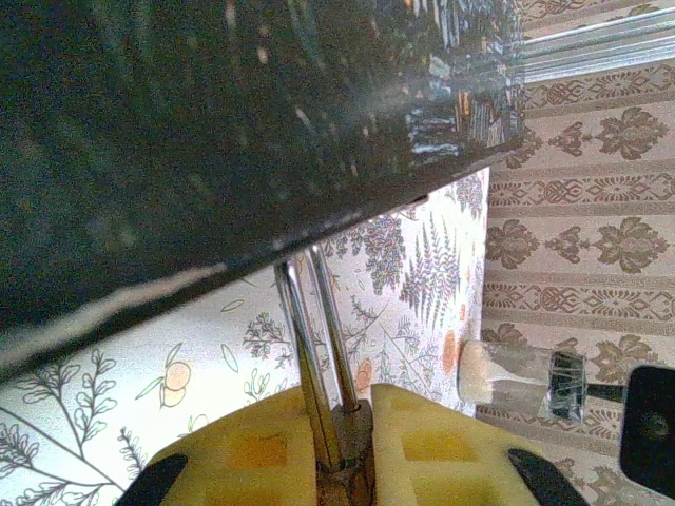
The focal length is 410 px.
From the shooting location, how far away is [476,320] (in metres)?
0.475

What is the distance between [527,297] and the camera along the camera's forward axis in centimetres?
53.3

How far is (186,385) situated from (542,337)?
49.6 cm

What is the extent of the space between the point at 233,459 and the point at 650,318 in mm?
544

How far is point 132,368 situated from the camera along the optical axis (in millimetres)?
113

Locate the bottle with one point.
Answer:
(517,380)

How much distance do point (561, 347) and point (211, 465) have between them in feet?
1.758

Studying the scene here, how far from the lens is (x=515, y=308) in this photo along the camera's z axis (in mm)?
538

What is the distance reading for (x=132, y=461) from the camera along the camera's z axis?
113mm

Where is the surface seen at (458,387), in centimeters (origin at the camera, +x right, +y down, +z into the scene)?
(11.9, 13.6, 41.7)

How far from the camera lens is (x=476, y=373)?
0.406m

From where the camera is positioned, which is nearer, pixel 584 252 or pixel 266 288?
pixel 266 288

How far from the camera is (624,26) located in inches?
19.77

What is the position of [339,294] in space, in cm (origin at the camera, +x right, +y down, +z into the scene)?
(-0.1, 2.1, 20.8)

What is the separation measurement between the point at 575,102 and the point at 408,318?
44.4 centimetres

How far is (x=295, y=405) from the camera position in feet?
0.266

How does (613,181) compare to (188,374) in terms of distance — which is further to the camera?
(613,181)

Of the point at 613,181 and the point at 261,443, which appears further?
the point at 613,181
